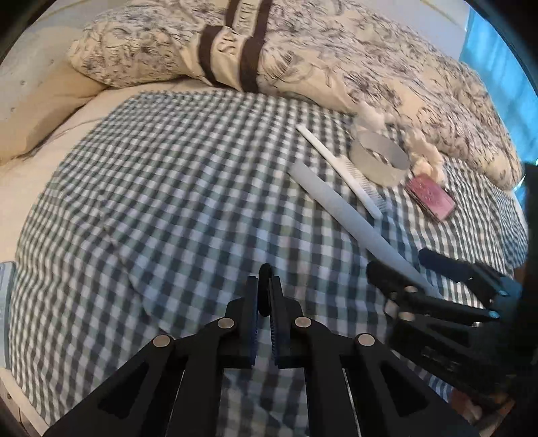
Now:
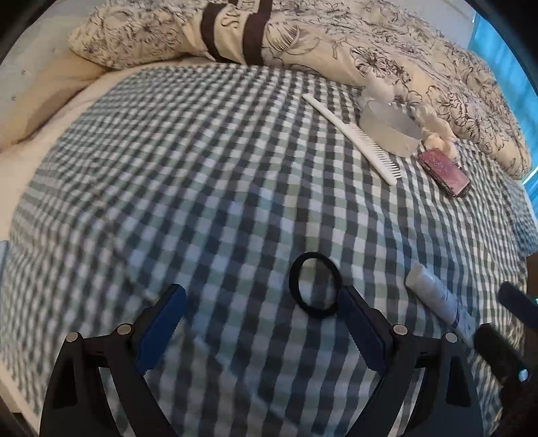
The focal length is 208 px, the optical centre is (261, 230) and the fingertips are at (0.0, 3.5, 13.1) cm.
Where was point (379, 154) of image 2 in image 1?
[367, 188]
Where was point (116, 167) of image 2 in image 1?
[123, 202]
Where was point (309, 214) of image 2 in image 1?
[299, 253]
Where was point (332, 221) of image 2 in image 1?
[319, 259]
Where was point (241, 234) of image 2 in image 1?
[242, 273]
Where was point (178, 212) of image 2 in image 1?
[185, 252]
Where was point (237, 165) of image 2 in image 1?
[236, 206]
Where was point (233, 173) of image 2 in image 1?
[232, 214]
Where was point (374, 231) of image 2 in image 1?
[357, 265]
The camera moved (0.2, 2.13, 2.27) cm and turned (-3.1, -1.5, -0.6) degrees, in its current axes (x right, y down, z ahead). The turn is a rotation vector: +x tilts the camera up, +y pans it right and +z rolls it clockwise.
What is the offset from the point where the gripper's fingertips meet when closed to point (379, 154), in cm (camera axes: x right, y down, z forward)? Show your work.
Match in image 1: (367, 188)
Lens distortion: too large to triangulate
Estimated depth ≈ 18.3 cm
Right of the camera ≈ 12.5 cm
Down from the camera ≈ -8.0 cm
Offset = (right, down, depth) − fingertips = (12.5, -8.0, 18.3) − (0.0, 3.5, 13.1) = (12.5, -11.5, 5.2) cm
If I closed now, would that point be between the fingertips? no
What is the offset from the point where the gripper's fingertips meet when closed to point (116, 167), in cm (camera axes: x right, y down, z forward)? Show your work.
Match in image 1: (123, 202)
Lens distortion: too large to triangulate
Estimated depth ≈ 15.9 cm
Right of the camera ≈ -14.1 cm
Down from the camera ≈ -6.1 cm
Offset = (right, down, depth) − fingertips = (-14.1, -6.1, 15.9) − (0.0, 3.5, 13.1) = (-14.1, -9.6, 2.8) cm
If I closed now, would that point be between the fingertips? no
